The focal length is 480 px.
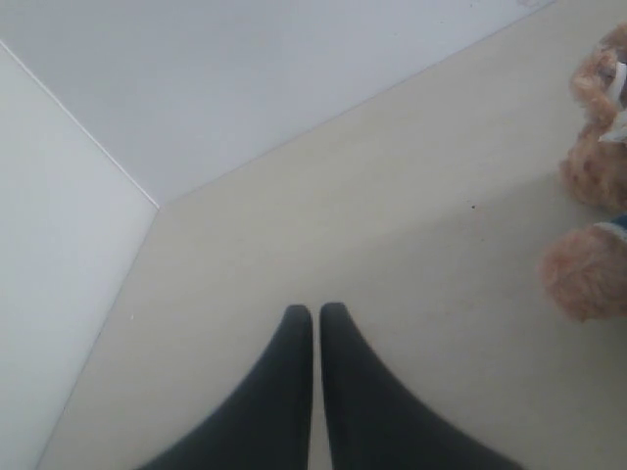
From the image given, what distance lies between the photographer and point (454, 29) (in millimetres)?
541

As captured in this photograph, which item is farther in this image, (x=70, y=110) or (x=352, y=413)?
(x=70, y=110)

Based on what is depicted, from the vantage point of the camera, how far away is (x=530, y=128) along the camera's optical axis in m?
0.409

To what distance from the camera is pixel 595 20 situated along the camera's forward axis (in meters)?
0.480

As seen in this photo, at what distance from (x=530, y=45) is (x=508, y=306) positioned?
33.6 centimetres

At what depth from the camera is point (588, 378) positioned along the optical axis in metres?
0.242

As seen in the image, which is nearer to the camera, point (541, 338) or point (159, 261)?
point (541, 338)

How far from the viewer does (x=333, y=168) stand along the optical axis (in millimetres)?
529

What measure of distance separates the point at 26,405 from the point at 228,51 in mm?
416

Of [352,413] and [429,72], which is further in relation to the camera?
[429,72]

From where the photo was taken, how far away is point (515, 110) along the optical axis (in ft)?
1.438

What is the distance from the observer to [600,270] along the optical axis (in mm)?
232

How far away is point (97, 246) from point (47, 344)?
13.4cm

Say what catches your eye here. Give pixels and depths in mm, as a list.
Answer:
- teddy bear [594, 176]: 294 mm

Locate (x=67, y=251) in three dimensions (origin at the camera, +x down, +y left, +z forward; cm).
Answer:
(4.3, 27.5, 54.7)

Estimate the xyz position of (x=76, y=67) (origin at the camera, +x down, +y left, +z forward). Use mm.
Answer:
(-173, 278, 576)

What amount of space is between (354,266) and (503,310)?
12.7 centimetres

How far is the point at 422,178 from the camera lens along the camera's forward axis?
43.3 centimetres
